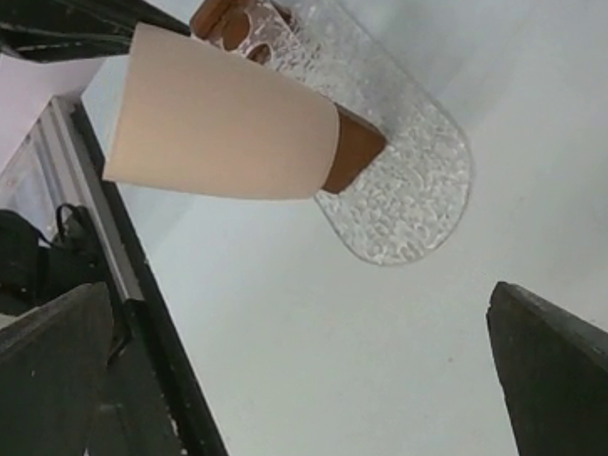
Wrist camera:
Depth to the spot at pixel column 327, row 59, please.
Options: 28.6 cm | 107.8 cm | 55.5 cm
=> 55.5 cm
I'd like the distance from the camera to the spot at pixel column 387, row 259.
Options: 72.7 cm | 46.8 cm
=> 46.8 cm
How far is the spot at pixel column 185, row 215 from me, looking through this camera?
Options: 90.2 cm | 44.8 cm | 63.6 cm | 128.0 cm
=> 63.6 cm
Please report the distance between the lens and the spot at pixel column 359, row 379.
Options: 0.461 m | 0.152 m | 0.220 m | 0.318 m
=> 0.461 m
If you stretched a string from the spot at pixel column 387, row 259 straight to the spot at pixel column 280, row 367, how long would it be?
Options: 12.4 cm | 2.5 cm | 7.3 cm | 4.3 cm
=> 12.4 cm
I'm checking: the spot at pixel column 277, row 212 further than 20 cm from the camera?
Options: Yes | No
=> Yes
